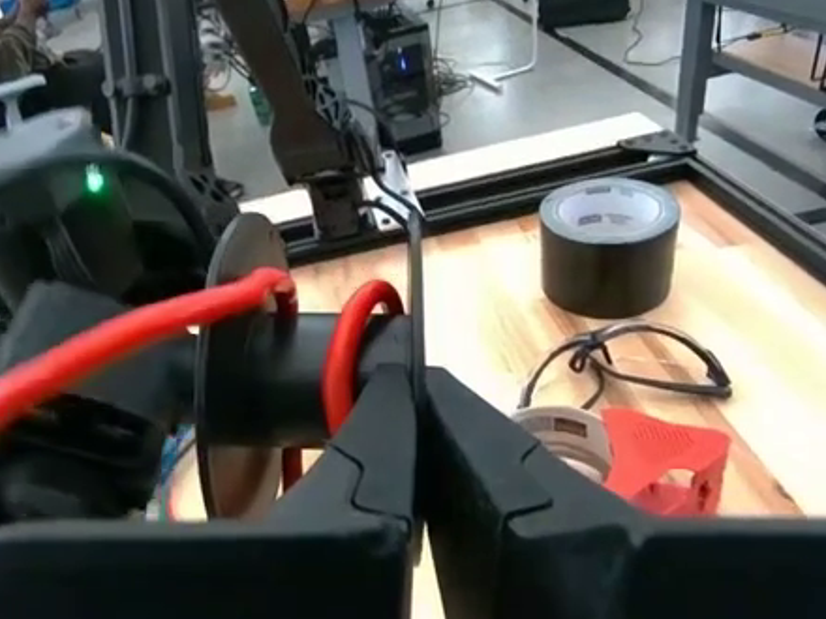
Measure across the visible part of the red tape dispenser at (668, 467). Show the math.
Real span ≈ 5.9 cm
Edges: (612, 454), (722, 480)
Apparent span = √((722 - 612)² + (480 - 454)²) = 113 px
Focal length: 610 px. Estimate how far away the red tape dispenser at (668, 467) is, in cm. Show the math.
Distance = focal length × real span / apparent span = 610 × 5.9 / 113 = 31.8 cm
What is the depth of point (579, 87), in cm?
294.0
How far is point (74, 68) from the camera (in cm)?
236.0
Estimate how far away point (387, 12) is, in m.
2.470
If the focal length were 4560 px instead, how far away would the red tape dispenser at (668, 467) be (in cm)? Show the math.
Distance = focal length × real span / apparent span = 4560 × 5.9 / 113 = 238.1 cm
